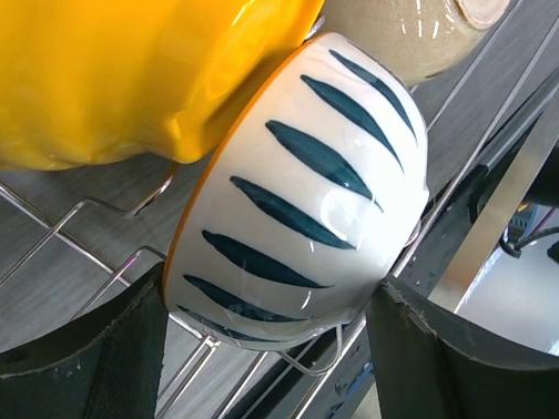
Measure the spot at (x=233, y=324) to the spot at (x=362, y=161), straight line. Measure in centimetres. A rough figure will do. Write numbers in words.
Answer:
Five centimetres
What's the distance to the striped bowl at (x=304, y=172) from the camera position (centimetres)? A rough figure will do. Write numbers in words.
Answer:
Ten centimetres
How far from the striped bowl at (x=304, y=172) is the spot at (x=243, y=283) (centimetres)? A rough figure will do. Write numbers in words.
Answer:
Three centimetres
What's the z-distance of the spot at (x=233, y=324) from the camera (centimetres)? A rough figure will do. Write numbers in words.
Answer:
Eleven centimetres
